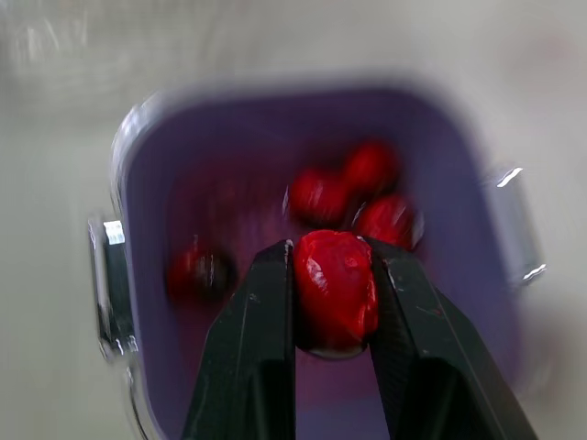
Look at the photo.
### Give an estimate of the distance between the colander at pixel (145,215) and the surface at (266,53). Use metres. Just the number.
0.15

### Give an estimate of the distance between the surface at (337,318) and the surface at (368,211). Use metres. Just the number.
0.12

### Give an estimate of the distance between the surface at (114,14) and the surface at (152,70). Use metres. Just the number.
0.05

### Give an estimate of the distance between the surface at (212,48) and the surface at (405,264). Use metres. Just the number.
0.22

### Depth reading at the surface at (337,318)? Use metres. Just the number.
0.07

